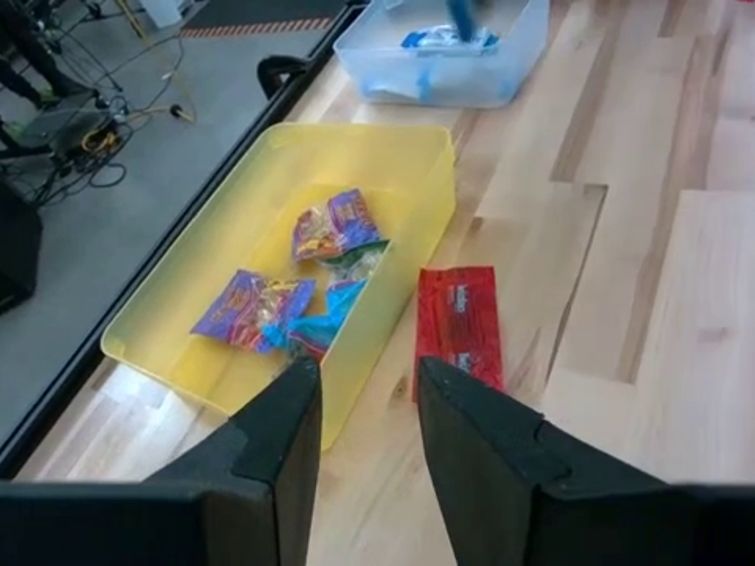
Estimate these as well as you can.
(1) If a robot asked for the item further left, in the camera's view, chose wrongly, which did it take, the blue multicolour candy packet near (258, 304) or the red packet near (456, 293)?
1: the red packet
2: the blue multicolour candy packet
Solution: 1
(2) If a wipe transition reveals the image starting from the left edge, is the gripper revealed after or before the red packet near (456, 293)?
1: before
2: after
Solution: 1
